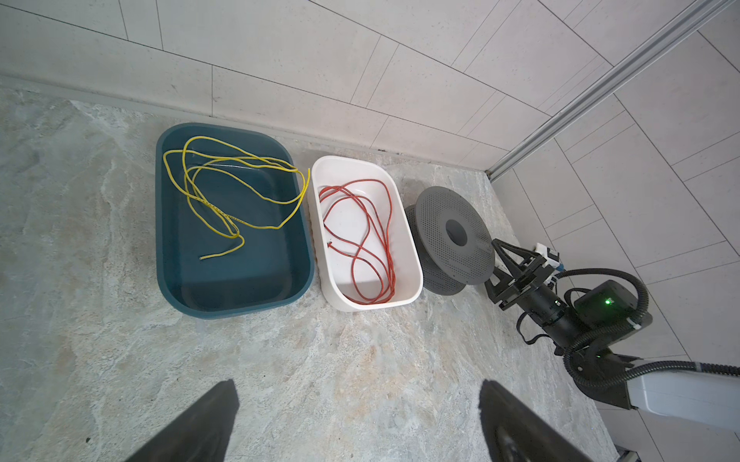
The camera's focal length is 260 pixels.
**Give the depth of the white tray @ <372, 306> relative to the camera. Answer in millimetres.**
Estimated at 359 millimetres.

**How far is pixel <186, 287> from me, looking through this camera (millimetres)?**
Around 312 millimetres.

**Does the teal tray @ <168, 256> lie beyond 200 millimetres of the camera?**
Yes

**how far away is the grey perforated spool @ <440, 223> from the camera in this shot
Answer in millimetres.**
Its depth is about 482 millimetres.

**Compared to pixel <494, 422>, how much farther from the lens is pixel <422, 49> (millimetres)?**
Estimated 366 millimetres.

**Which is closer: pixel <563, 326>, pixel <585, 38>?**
The nearer one is pixel <563, 326>.

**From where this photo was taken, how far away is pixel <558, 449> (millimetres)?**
Approximately 61 millimetres.

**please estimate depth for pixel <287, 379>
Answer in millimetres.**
Close to 327 millimetres.

